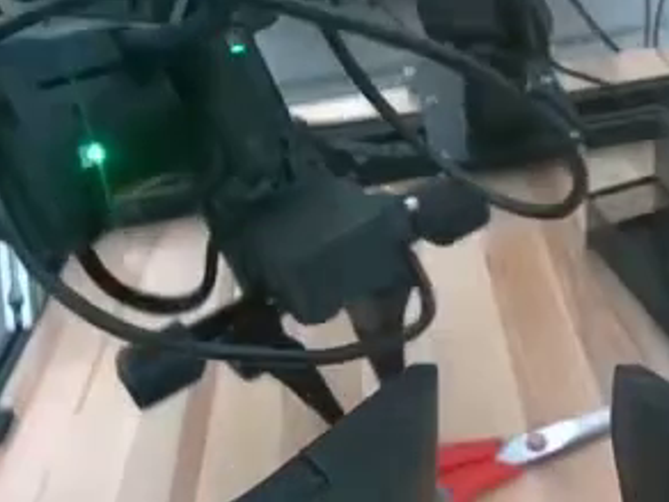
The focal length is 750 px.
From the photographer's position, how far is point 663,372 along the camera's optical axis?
0.39 metres

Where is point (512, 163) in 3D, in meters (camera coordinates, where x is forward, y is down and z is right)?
(0.591, -0.071, 0.145)

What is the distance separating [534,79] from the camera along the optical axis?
0.58 metres

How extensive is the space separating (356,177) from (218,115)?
0.31 meters

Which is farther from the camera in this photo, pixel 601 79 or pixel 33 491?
pixel 601 79

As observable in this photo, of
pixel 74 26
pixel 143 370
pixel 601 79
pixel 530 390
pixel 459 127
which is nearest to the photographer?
pixel 74 26

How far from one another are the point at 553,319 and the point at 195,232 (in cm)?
30.6

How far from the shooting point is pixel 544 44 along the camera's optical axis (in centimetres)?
56.6

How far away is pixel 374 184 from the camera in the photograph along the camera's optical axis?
62.2cm

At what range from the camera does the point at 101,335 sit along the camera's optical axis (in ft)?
1.77

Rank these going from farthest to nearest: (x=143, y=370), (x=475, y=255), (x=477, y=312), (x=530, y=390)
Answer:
(x=475, y=255), (x=477, y=312), (x=530, y=390), (x=143, y=370)

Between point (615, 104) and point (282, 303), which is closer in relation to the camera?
point (282, 303)

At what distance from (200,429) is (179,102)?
0.689 ft

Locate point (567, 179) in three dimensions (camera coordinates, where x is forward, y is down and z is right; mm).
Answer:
(566, -56, 184)

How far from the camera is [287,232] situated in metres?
0.31

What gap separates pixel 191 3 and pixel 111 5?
3.1 centimetres

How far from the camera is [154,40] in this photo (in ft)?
0.95

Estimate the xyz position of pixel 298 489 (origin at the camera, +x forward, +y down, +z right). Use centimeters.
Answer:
(6.8, 2.2, -0.3)

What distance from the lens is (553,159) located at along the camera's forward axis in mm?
589

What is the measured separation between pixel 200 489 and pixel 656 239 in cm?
31.3

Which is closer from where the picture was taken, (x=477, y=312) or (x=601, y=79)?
(x=477, y=312)

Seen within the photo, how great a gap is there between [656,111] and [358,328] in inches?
14.91

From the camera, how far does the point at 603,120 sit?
597mm
